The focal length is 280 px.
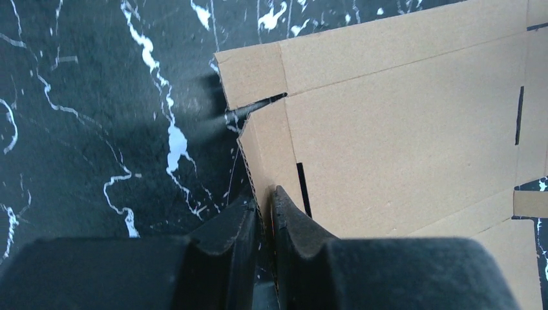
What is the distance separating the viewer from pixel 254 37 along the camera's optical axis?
17.5 centimetres

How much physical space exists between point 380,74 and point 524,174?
0.607ft

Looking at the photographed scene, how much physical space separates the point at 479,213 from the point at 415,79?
14.1 cm

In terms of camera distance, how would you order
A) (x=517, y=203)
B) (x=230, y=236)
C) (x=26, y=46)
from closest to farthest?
1. (x=230, y=236)
2. (x=26, y=46)
3. (x=517, y=203)

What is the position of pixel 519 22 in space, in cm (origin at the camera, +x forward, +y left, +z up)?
(21.7, -19.6, 10.6)

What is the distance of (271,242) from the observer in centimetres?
13.7

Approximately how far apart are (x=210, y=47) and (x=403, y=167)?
0.161 metres

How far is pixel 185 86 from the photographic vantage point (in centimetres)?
16.7

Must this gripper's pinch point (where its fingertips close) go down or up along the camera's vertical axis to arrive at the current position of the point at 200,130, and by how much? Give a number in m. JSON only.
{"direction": "up", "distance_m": 0.035}

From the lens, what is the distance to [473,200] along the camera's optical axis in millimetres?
241

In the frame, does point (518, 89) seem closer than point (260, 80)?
No

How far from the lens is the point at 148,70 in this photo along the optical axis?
0.527ft

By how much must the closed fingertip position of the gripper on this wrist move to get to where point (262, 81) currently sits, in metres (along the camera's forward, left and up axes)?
(0.004, 0.001, 0.060)

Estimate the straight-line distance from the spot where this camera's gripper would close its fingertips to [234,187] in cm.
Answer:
3.8

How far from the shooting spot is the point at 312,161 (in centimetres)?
18.4

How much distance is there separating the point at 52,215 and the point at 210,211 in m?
0.088

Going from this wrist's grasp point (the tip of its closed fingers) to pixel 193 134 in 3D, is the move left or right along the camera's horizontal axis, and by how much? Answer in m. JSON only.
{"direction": "left", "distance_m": 0.044}

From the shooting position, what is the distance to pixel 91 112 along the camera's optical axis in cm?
15.5

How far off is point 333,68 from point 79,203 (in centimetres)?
17.3

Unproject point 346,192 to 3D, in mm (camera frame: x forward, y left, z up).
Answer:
(197, -54, -24)

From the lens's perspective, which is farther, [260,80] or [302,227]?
[260,80]

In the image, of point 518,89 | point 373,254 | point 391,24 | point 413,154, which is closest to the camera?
point 373,254

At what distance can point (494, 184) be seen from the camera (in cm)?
24.5

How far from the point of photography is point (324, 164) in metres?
0.188

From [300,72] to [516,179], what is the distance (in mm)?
234

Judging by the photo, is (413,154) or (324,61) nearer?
(324,61)

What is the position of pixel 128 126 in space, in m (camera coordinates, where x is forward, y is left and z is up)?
(0.161, 0.081, 0.018)
